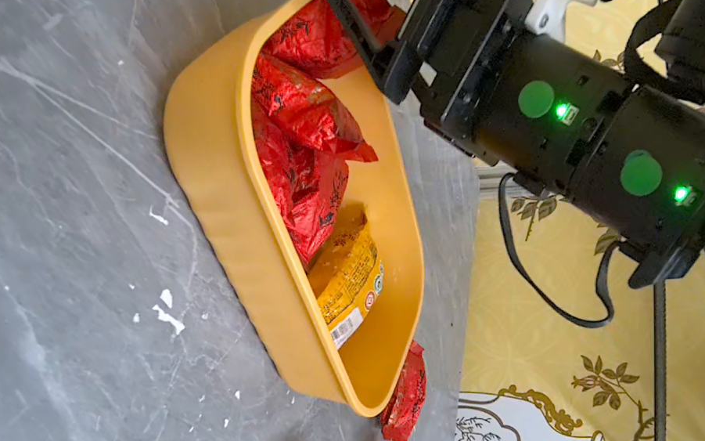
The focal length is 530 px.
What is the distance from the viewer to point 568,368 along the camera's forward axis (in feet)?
2.591

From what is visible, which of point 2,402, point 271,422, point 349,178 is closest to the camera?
point 2,402

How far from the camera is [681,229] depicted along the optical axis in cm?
20.8

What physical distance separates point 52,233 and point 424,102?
0.169 m

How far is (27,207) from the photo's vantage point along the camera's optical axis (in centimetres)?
21.5

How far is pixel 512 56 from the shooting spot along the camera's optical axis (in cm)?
24.7

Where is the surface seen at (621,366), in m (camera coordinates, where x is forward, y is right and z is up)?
(0.763, 0.406, -0.208)

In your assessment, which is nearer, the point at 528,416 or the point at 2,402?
the point at 2,402

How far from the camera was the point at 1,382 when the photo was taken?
7.82 inches

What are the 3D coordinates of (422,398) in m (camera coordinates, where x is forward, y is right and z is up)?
(0.524, 0.073, -0.173)

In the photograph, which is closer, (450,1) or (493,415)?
(450,1)

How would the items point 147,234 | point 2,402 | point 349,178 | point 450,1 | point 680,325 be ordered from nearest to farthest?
point 2,402 → point 450,1 → point 147,234 → point 349,178 → point 680,325

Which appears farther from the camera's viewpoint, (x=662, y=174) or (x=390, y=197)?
(x=390, y=197)

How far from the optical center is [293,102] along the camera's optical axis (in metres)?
0.308

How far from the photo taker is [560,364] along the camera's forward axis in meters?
0.798

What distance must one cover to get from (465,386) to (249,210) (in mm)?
679

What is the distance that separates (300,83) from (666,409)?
2.229 ft

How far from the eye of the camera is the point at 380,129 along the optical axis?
0.393 m

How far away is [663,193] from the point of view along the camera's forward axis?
0.688 ft

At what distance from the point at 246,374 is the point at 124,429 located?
93 mm

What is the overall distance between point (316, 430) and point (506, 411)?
49.8 centimetres

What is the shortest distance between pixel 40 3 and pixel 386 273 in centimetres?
29.6

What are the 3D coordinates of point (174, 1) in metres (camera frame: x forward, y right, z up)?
(0.298, -0.094, 0.106)
